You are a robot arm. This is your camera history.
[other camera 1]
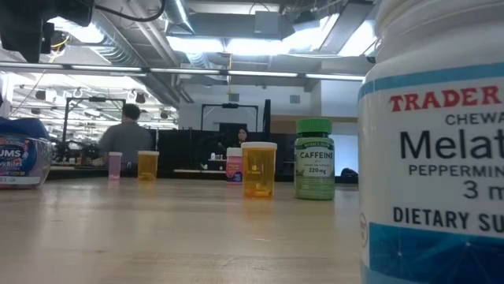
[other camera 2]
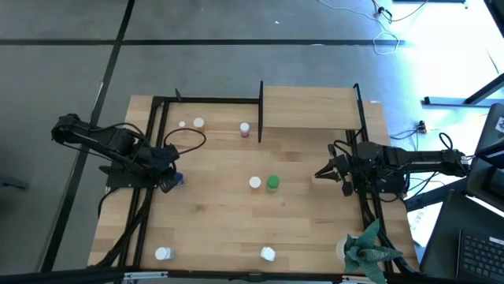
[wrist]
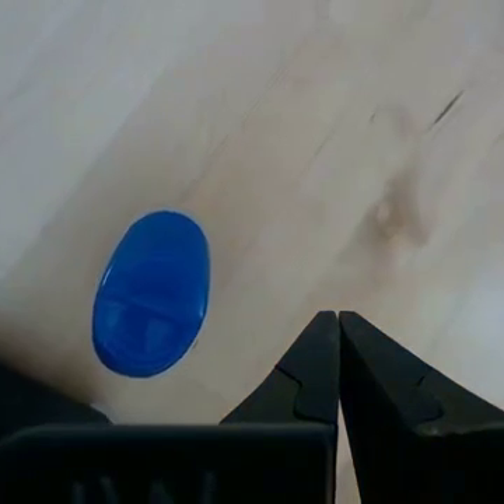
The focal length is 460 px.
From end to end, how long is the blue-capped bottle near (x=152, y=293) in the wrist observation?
7.4 centimeters.
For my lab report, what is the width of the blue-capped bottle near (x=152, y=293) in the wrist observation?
4.5 centimeters.
